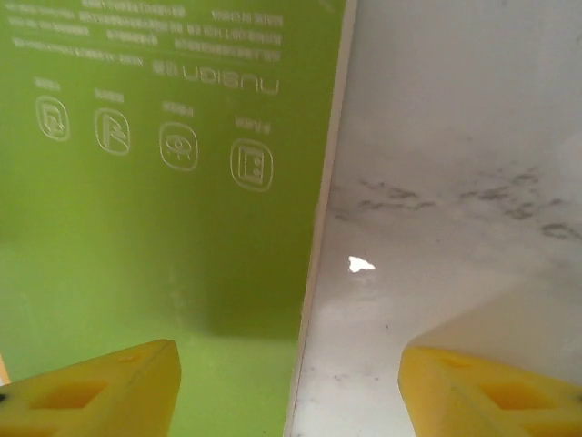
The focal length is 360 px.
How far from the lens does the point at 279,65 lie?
0.233 ft

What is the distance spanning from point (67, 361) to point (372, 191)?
13.6 cm

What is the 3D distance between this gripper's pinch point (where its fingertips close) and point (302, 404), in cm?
2.5

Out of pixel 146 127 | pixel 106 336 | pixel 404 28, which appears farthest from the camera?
pixel 106 336

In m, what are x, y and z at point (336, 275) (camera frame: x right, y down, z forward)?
(0.011, 0.013, 0.086)

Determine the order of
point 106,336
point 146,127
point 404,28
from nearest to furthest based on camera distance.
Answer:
point 404,28 < point 146,127 < point 106,336

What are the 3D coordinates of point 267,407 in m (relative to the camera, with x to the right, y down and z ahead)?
(-0.007, 0.057, 0.109)

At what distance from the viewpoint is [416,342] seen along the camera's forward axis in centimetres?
8.5

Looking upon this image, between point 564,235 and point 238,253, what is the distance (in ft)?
0.225

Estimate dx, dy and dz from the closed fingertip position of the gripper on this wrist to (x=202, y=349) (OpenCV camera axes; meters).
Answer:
(-0.027, 0.003, 0.015)

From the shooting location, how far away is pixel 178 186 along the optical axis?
0.296ft

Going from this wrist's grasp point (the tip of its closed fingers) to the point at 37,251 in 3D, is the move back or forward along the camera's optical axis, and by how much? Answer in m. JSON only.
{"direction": "forward", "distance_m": 0.028}

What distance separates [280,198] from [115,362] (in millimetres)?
51

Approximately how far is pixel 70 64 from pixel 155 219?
0.044 metres

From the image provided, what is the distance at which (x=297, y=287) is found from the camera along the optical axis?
0.292ft

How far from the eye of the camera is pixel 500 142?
0.063m

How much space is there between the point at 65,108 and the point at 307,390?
0.340ft

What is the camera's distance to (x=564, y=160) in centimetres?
6.1

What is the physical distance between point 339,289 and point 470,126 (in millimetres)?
46

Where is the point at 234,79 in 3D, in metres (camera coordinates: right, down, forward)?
(-0.012, -0.030, 0.075)

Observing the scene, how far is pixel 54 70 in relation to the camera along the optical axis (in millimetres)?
92

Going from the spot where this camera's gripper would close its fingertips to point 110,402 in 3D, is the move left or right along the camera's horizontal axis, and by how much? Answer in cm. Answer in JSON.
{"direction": "left", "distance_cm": 3.2}

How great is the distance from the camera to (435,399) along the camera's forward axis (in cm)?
7.4

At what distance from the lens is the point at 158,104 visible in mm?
84

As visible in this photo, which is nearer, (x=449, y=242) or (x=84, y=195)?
(x=449, y=242)

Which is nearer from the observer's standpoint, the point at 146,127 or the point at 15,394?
the point at 15,394
